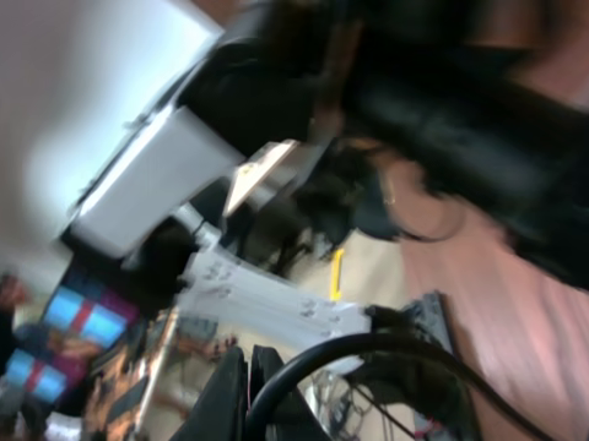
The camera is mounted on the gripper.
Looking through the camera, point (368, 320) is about 42.6 centimetres away.
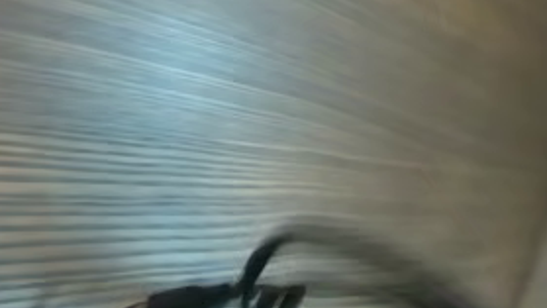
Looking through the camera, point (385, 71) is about 49.5 centimetres away.
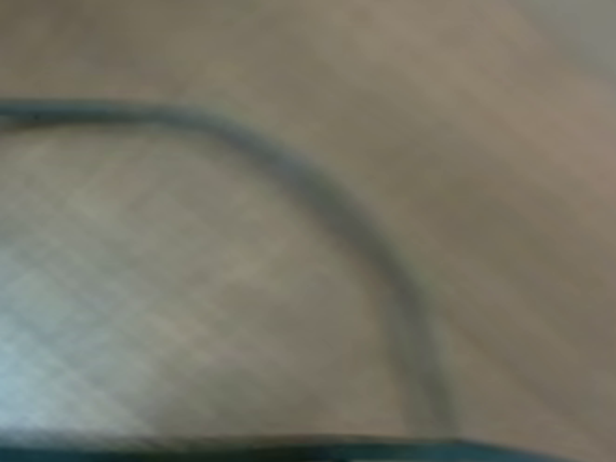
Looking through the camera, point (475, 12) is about 23.9 centimetres away.
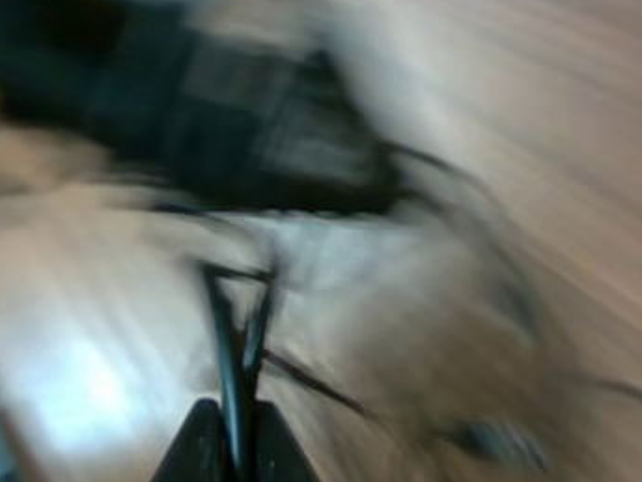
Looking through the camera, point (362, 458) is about 36.8 centimetres away.
